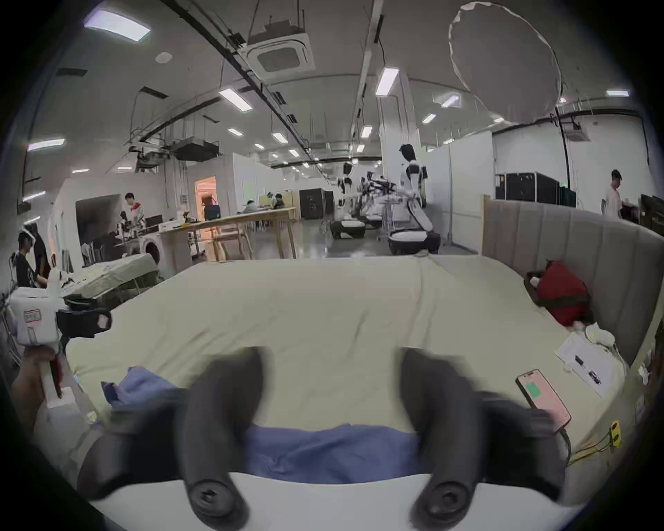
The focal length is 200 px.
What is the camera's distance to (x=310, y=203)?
799.8cm

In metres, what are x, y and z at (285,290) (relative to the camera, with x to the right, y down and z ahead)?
(-0.181, 0.098, 0.753)

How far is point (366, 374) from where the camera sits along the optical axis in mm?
344

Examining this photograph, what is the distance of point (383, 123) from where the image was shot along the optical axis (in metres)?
4.759

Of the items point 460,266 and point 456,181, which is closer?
point 460,266

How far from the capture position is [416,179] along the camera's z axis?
213.4 centimetres

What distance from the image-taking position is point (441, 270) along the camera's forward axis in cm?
83.5

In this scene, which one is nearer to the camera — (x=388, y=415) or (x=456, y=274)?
(x=388, y=415)

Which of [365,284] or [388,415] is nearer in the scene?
[388,415]

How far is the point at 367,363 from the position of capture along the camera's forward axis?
37.4 centimetres

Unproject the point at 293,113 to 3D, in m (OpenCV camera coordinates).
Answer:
(-1.617, -6.401, 6.514)

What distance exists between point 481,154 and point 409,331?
288.4 centimetres

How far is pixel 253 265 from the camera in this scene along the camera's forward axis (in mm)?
1122

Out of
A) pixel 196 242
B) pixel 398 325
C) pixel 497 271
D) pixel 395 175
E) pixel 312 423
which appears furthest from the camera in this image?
pixel 395 175

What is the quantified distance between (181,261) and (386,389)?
2.991 metres

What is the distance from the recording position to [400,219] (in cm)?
505.8

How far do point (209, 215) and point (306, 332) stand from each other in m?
2.555

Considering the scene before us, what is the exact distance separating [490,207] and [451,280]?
599mm

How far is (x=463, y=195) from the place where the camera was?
248.3cm

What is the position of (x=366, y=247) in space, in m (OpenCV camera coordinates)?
(0.583, -0.305, 3.249)

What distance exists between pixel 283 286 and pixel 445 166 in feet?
11.327

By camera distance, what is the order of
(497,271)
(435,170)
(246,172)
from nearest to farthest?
(497,271) < (435,170) < (246,172)

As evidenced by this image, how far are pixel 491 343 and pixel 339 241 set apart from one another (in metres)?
3.622
